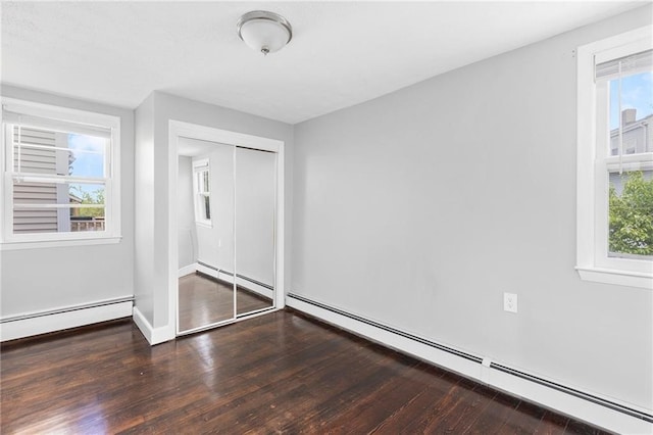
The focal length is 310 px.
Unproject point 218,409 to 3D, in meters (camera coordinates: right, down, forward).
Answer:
(-0.70, 1.25, 2.00)

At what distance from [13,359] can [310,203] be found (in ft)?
10.1

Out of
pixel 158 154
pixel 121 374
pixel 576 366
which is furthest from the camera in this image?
pixel 158 154

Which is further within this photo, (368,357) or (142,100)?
(142,100)

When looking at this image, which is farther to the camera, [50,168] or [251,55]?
[50,168]

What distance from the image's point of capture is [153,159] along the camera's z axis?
2963 mm

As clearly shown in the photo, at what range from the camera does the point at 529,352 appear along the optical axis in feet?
6.88

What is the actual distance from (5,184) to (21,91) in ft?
2.95

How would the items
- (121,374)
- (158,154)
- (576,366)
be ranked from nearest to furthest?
(576,366) → (121,374) → (158,154)

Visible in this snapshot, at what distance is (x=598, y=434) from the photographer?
1.76 metres

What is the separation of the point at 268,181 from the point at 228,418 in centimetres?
261

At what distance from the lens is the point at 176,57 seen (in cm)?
229

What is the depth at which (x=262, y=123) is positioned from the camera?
3748mm

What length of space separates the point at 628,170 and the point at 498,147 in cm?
71

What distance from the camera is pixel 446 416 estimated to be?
1960 mm

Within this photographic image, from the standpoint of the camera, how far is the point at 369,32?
195 centimetres

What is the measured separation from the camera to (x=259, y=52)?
2203 millimetres

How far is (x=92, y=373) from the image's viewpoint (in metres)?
2.42

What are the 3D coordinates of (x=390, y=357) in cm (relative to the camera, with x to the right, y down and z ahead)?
(56, 123, 270)

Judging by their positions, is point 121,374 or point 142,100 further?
point 142,100

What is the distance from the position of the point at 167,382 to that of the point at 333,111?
3.02m

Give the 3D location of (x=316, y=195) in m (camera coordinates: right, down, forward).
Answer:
(-0.12, -0.27, 3.76)

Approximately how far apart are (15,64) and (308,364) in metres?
3.35
